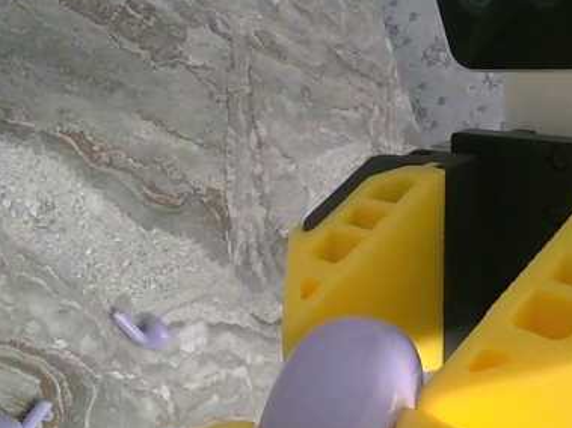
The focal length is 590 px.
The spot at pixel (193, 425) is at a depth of 32.8 cm.
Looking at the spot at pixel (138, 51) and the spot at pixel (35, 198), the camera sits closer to the spot at pixel (35, 198).
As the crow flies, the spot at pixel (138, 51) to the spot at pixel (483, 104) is 50.3 cm.
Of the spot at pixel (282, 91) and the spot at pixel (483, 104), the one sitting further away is the spot at pixel (483, 104).
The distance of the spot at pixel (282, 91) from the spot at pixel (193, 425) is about 27.6 cm.
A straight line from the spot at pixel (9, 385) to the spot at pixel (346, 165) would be 35.6 cm long.
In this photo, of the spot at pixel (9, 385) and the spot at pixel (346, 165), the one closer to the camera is the spot at pixel (9, 385).
